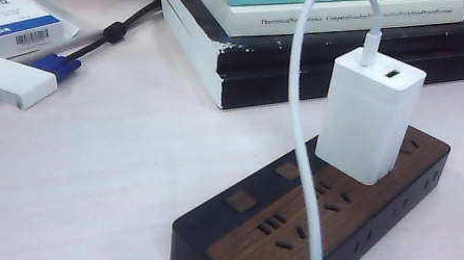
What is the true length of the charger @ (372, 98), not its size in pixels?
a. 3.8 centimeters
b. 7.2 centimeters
b.

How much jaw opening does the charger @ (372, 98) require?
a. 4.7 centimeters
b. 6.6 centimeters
a.

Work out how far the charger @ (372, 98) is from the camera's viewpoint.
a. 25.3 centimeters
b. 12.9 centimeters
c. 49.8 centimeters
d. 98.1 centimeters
a.

